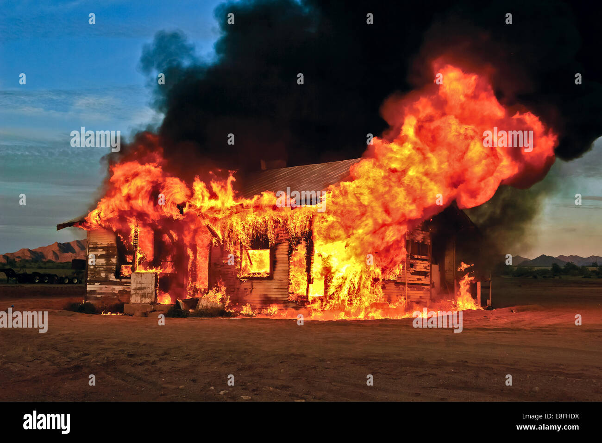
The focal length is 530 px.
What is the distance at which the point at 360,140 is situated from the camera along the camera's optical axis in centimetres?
2745

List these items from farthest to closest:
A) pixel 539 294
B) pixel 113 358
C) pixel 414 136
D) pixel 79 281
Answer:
pixel 79 281 → pixel 539 294 → pixel 414 136 → pixel 113 358

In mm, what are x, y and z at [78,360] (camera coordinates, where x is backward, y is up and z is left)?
(-9258, -2438, 3906)

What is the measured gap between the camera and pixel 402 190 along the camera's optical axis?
1662 centimetres

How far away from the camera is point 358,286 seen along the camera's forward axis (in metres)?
17.9

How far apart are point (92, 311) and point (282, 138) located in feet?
42.2

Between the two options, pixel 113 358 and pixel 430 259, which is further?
pixel 430 259

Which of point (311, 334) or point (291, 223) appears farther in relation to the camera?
point (291, 223)

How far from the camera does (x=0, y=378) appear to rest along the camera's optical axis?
8102 millimetres

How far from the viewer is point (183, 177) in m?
19.9

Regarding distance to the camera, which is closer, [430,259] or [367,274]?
[367,274]

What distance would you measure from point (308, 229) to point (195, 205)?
422 cm

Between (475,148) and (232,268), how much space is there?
388 inches

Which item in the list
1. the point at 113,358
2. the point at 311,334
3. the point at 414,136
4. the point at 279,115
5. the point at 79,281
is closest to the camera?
the point at 113,358

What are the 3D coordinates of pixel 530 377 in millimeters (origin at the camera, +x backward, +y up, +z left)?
(-7266, -2149, -3161)

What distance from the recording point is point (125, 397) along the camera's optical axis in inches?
265

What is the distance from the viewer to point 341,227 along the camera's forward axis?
17.2 meters

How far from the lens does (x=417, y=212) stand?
55.9ft

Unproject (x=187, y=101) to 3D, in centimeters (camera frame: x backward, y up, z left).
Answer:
(-2375, 540, 511)

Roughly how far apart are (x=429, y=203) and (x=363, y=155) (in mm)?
2908

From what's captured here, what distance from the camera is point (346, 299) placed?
702 inches

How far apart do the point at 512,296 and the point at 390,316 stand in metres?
18.3

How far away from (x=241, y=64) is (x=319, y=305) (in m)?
12.8
